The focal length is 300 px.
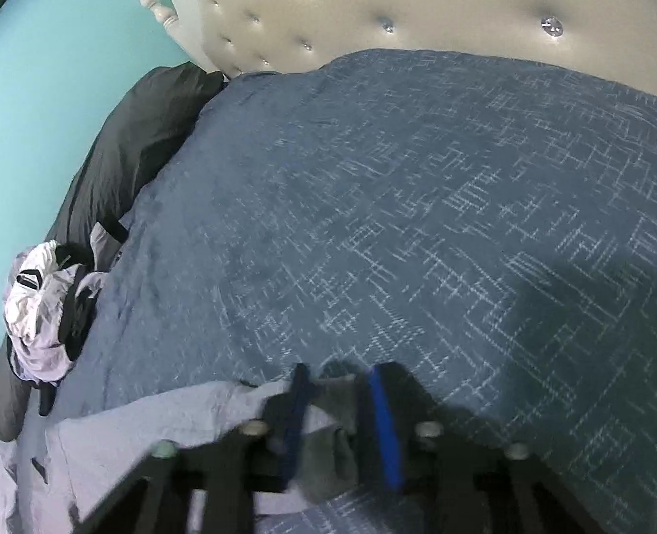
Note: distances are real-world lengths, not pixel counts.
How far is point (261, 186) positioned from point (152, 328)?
187 millimetres

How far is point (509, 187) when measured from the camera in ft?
0.40

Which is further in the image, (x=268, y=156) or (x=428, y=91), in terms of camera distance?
(x=268, y=156)

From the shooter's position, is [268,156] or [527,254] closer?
[527,254]

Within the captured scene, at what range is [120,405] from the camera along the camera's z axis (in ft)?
0.79

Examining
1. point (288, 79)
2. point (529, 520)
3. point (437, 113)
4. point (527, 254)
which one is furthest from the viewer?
point (288, 79)

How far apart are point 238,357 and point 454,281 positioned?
0.13 metres

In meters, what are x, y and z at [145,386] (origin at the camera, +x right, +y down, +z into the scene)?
(-0.175, 0.107, 0.226)

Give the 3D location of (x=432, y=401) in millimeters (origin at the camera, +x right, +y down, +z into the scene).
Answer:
(37, 47, 94)

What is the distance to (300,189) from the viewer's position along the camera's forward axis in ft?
0.73

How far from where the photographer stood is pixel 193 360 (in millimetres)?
197

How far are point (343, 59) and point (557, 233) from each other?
37.4 centimetres

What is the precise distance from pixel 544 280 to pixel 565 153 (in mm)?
79

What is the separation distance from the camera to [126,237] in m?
0.58

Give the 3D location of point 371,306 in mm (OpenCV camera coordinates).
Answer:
(20, 18, 133)

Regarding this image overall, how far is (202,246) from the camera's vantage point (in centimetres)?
28.7

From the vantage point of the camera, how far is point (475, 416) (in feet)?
0.27

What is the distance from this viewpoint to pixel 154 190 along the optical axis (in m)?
0.61

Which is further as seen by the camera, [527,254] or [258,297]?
[258,297]

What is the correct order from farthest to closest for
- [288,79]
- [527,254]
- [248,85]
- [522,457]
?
[248,85] > [288,79] > [527,254] > [522,457]

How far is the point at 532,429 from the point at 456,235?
0.288 ft

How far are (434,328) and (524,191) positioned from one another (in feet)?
0.26

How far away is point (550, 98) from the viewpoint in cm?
12.9
